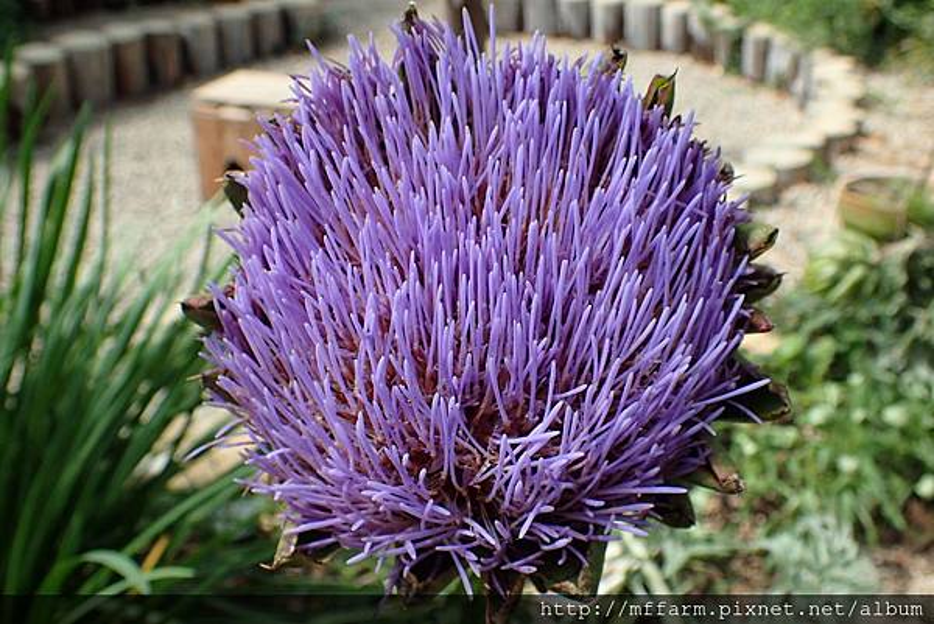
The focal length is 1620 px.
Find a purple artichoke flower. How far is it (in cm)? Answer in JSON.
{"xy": [483, 310], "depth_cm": 40.0}
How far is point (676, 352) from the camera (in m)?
0.403
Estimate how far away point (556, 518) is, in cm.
40.7
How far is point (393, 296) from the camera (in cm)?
40.4
